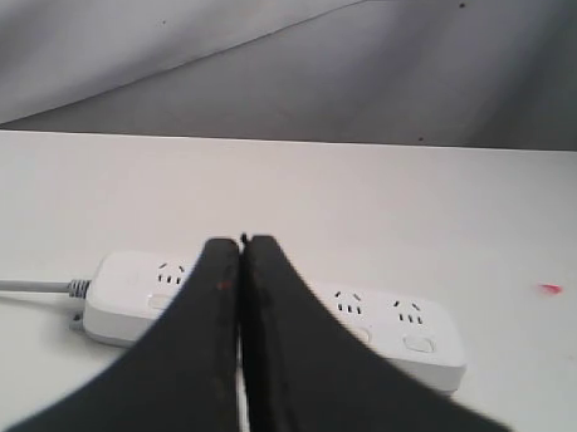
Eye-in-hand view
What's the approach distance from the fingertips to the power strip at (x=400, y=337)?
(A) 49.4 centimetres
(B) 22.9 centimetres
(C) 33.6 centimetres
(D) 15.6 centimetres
B
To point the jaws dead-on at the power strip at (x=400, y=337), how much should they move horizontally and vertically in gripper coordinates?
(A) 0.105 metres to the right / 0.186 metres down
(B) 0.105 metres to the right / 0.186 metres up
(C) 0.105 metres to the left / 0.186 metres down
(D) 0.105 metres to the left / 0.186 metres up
A
